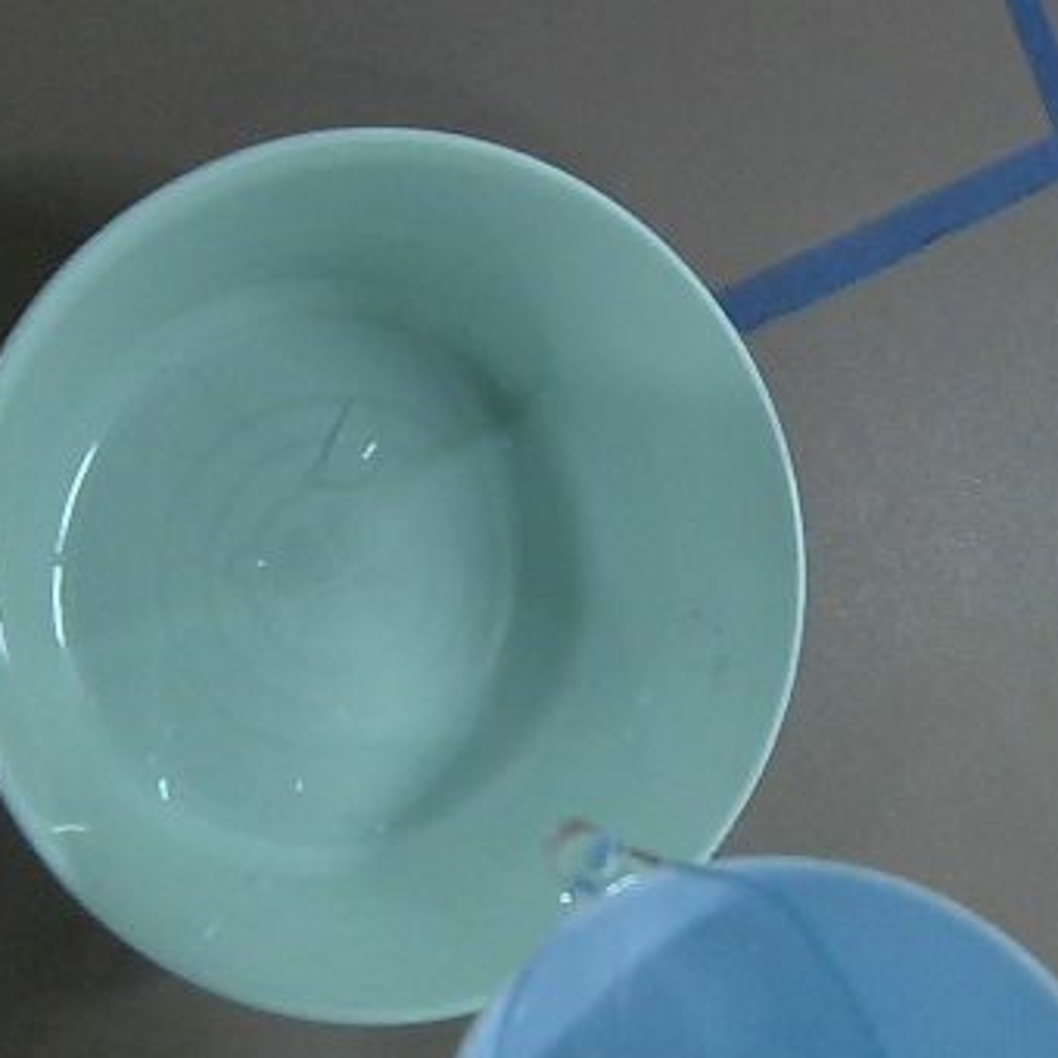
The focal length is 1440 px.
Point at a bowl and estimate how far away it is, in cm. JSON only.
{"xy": [378, 530], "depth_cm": 23.2}
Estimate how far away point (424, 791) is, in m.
0.233
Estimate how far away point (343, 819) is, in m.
0.227
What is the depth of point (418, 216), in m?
0.206
